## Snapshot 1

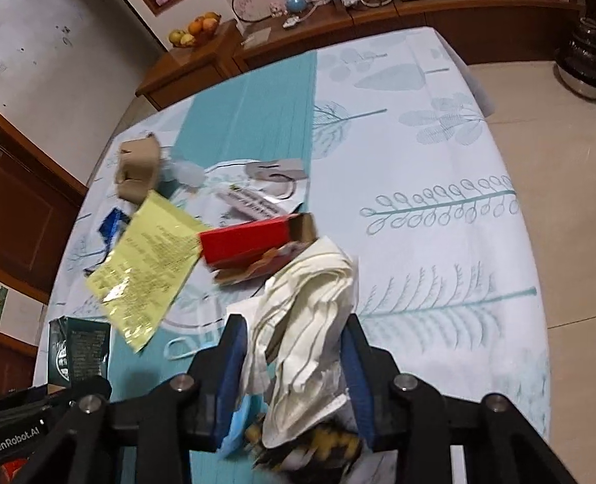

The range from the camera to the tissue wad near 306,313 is 9 cm.
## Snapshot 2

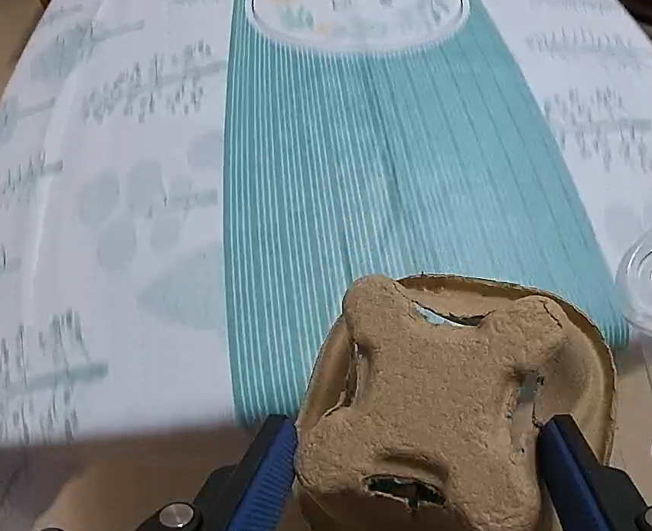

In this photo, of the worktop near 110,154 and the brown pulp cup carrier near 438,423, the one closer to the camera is the brown pulp cup carrier.
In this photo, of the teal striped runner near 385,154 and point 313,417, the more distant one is the teal striped runner near 385,154.
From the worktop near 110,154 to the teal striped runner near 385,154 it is 20 cm.
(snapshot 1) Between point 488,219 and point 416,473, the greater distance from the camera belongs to point 488,219.
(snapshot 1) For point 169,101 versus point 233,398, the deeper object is point 169,101.
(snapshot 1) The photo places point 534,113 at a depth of 93 cm.
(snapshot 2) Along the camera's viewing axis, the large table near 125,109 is 33 cm out.
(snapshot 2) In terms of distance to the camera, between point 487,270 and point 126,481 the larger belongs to point 126,481.
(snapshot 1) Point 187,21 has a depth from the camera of 129 cm.
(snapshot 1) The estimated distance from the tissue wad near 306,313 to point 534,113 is 139 cm.
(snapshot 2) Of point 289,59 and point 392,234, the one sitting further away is point 289,59.
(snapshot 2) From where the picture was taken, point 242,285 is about 26 cm away.
